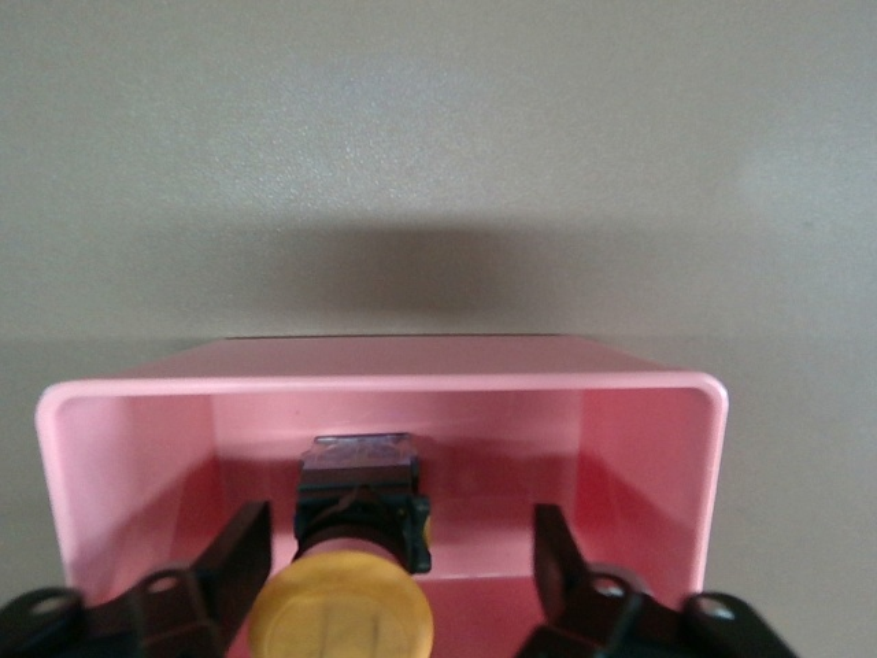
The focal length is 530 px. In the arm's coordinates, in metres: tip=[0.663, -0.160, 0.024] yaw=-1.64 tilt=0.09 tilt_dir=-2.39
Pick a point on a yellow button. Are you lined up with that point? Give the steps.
Yellow button: at (340, 620)
Spot straight below the gripper: (407, 524)
Error right in the picture ≈ -0.014 m
Error up in the picture ≈ 0.012 m (as if seen from straight overhead; perspective puts the point's pixel below the landing spot)
Picture right, in the arm's axes = (cos(yaw), sin(yaw)) = (cos(-1.64), sin(-1.64)) = (-0.069, -0.998)
Picture up, in the arm's axes = (-sin(yaw), cos(yaw)) = (0.998, -0.069)
Move = error right × picture right + error up × picture up = -0.014 × (-0.069, -0.998) + 0.012 × (0.998, -0.069) = (0.013, 0.013) m
Target = tip + move = (0.663, -0.160) + (0.013, 0.013) = (0.676, -0.147) m
Distance to move = √(0.013² + 0.013²) = 0.018 m
Lined up (within 0.02 m)? 0.018 < 0.02, so yes
